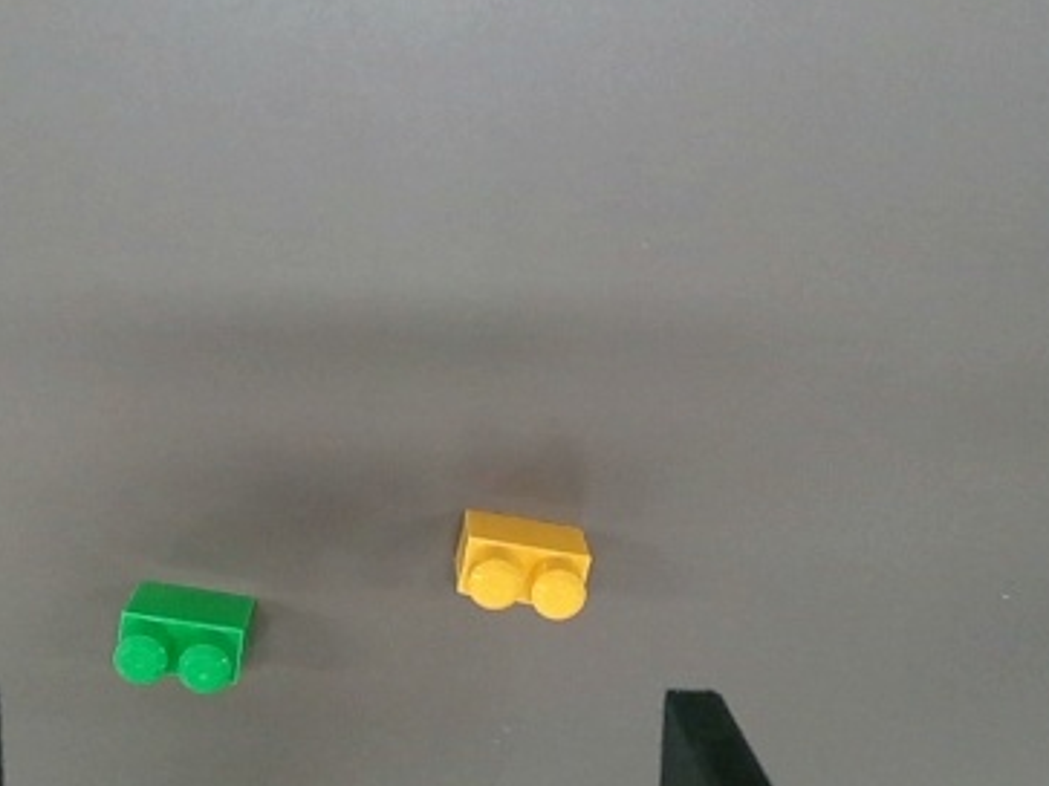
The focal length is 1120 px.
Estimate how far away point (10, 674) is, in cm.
60.6
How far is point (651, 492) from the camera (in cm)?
58.5
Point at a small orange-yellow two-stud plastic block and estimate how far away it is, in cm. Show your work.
Location: (510, 559)
Opposite edges: (456, 554), (587, 576)
Size in pixels = √((587 - 456)² + (576 - 554)²) = 133 px
Real size ≈ 6.6 cm
Distance = focal length · real size / size in pixels = 1120 · 6.6 / 133 = 55.6 cm
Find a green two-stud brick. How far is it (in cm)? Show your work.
Location: (183, 631)
Opposite edges: (118, 628), (246, 649)
Size in pixels = √((246 - 118)² + (649 - 628)²) = 130 px
Real size ≈ 6.5 cm
Distance = focal length · real size / size in pixels = 1120 · 6.5 / 130 = 56.0 cm
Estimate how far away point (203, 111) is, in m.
0.550
